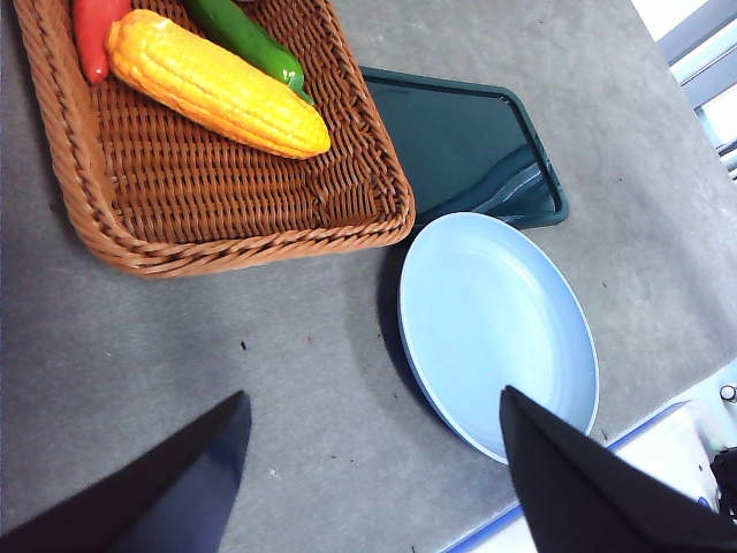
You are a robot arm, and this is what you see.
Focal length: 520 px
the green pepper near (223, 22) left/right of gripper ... left
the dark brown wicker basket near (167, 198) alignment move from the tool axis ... left: 12.3 centimeters; up: 0.7 centimeters
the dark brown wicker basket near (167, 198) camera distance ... 30.4 centimeters
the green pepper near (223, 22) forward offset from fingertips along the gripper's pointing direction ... 28.6 centimeters
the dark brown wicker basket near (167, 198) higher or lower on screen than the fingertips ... higher
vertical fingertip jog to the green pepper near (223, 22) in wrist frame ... up: 10.8 centimeters
